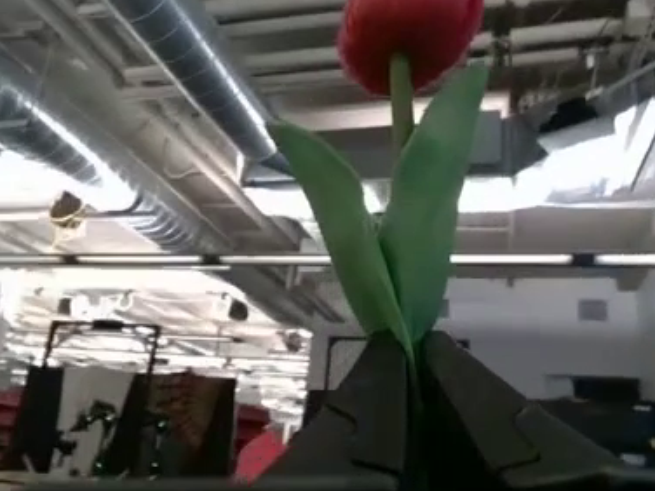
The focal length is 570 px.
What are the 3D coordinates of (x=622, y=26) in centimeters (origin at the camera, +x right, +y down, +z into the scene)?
(140.5, -103.7, 265.7)

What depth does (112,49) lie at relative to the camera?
3051mm

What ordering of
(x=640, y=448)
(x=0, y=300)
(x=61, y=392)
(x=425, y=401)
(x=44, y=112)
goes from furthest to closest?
(x=0, y=300), (x=61, y=392), (x=44, y=112), (x=640, y=448), (x=425, y=401)

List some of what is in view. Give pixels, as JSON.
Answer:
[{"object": "red tulip", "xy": [410, 21]}]

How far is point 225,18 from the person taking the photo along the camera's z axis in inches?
113.26

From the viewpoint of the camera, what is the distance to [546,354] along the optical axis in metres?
4.452

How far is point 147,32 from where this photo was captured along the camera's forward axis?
231.5 centimetres

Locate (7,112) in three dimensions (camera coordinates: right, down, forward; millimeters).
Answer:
(-1614, -671, 2904)

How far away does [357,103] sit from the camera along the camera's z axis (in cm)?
337.9

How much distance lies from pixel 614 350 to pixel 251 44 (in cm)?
347.8

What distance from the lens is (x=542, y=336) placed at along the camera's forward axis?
4524 mm

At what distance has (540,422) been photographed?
0.069m

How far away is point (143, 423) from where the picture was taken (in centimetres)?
344.7

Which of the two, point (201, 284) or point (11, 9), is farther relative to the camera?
point (201, 284)

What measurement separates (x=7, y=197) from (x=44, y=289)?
0.889 m

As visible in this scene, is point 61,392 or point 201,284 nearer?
point 61,392

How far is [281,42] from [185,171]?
1367mm

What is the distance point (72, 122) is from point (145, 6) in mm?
1257
